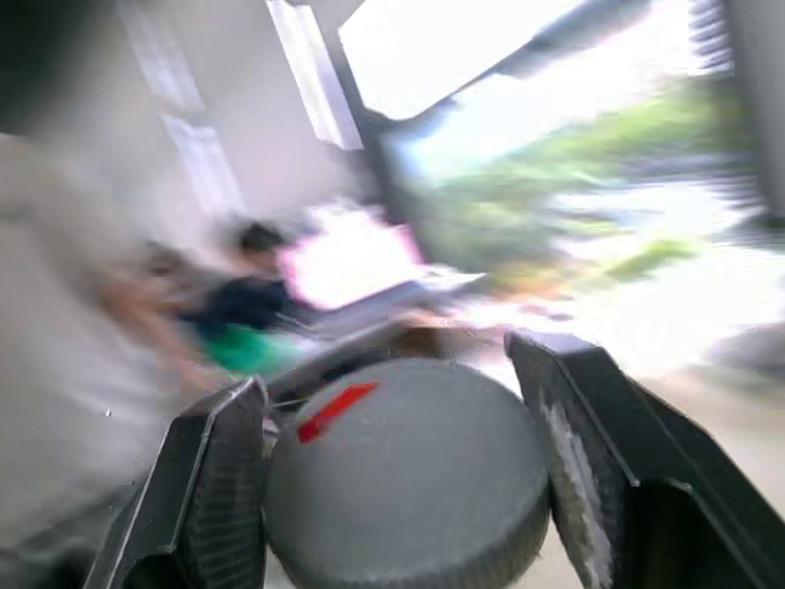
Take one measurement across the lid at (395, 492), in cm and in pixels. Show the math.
True span ≈ 4.4 cm
Endpoints: (266, 492), (549, 492)
Apparent span = 549 - 266 = 283 px
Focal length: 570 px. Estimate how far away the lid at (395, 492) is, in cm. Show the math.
Depth = focal length * true span / apparent span = 570 * 4.4 / 283 = 8.9 cm
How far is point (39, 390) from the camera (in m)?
0.914
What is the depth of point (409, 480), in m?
0.085
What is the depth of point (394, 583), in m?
0.075
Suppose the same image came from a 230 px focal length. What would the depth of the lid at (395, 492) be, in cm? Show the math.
Depth = focal length * true span / apparent span = 230 * 4.4 / 283 = 3.6 cm
